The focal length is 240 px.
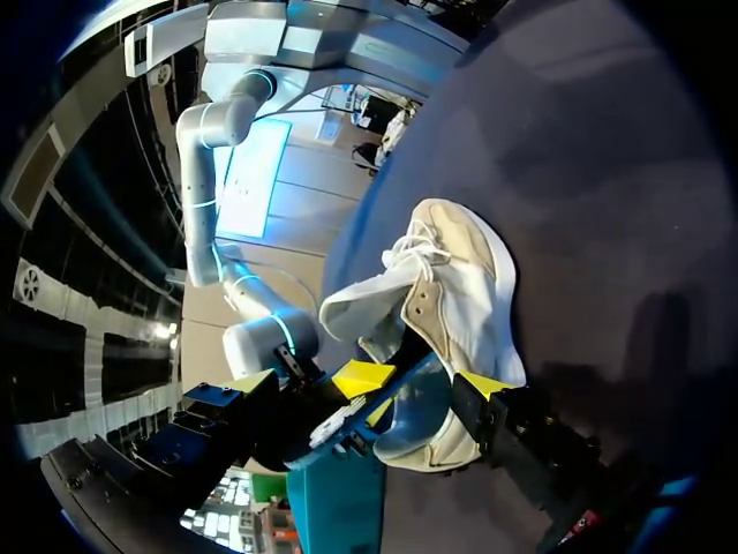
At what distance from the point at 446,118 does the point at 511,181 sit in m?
0.220

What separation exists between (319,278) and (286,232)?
572mm

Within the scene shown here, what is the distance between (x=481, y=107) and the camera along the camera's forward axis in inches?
9.95

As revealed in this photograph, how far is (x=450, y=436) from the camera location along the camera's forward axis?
0.133 meters

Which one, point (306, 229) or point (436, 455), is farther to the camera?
point (306, 229)

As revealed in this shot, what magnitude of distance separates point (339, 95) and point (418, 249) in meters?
2.940

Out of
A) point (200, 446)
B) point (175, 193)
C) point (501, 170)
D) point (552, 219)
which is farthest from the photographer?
point (175, 193)

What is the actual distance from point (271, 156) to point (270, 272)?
104.6 centimetres

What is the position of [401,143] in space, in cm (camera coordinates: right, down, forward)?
(8.3, -33.0, 50.9)

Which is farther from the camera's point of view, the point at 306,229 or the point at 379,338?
the point at 306,229

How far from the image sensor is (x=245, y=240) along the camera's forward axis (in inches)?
80.81

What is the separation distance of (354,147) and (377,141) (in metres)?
0.293

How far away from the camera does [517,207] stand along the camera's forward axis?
8.02 inches

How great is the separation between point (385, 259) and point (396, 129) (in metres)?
2.342

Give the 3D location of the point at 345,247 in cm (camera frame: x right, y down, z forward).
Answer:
(-7.3, -12.0, 82.2)

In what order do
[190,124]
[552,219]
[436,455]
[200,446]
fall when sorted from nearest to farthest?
[200,446]
[436,455]
[552,219]
[190,124]

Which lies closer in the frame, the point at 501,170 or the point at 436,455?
the point at 436,455

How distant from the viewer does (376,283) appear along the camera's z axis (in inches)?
6.89

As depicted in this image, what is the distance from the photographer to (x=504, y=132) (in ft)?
0.710

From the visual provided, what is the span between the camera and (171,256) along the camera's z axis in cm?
472.2

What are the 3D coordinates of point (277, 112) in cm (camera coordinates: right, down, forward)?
(-29.8, -56.8, 62.8)

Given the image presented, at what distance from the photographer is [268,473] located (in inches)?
71.57

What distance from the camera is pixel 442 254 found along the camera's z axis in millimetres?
199
